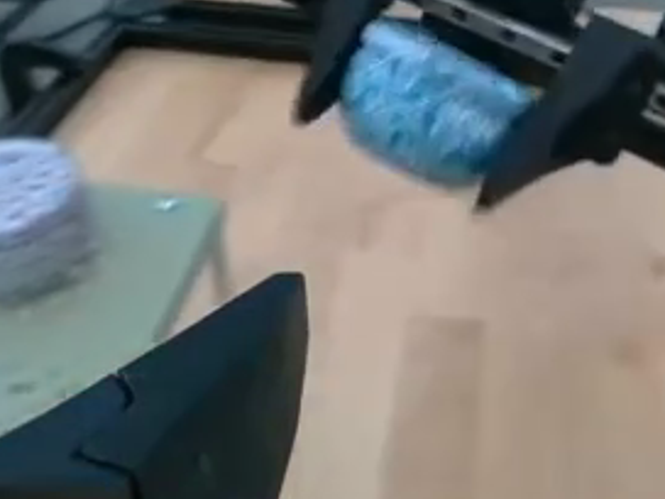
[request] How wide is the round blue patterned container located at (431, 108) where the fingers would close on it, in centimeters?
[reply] Around 5.3 cm.
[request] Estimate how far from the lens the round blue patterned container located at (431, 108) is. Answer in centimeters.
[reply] Around 24.1 cm.
